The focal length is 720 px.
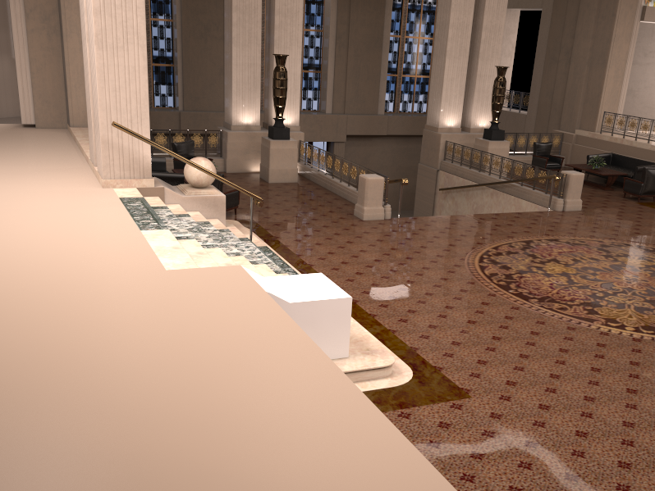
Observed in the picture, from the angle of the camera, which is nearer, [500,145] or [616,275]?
[616,275]

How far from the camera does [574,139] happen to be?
21.7 meters

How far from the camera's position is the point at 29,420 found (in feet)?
14.3

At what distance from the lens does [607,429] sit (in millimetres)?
6485

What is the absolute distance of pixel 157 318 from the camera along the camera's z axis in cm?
603

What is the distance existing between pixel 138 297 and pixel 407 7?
22.6m

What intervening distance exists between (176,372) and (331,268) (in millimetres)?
5923

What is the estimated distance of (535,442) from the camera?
20.4 ft

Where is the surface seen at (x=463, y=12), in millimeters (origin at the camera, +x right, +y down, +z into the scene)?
(3555, -6041, 19464)

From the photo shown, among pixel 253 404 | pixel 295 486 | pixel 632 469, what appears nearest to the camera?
pixel 295 486

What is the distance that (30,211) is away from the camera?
364 inches

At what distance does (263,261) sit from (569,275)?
16.1 ft

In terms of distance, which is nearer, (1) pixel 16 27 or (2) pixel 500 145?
(1) pixel 16 27

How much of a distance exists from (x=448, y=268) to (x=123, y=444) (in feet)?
25.3

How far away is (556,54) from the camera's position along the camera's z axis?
2283 cm

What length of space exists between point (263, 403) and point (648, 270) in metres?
9.06

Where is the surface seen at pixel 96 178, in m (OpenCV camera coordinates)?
(-3.56, -1.02, 11.47)

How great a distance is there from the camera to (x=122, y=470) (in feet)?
12.7

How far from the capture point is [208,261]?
8.12 meters

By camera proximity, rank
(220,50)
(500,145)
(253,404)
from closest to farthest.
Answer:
(253,404) → (500,145) → (220,50)

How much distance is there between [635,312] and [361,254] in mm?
4227

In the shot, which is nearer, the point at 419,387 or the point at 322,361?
the point at 322,361

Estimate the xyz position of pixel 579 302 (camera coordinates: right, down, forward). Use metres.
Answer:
(3.51, 0.80, 9.94)
